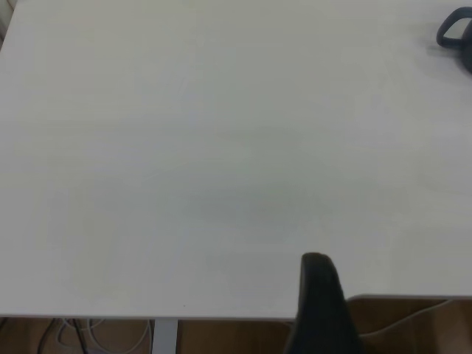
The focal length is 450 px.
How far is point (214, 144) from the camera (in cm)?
53.2
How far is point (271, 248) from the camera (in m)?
0.476
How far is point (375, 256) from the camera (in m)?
0.471
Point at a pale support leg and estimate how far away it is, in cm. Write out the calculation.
Location: (164, 342)
Opposite edges: (154, 335), (176, 337)
Span in pixels = sqrt((176 - 154)^2 + (337 - 335)^2) = 22 px
Actual span ≈ 6.2 cm
Depth = focal length * actual span / span in pixels = 450 * 6.2 / 22 = 126.8 cm
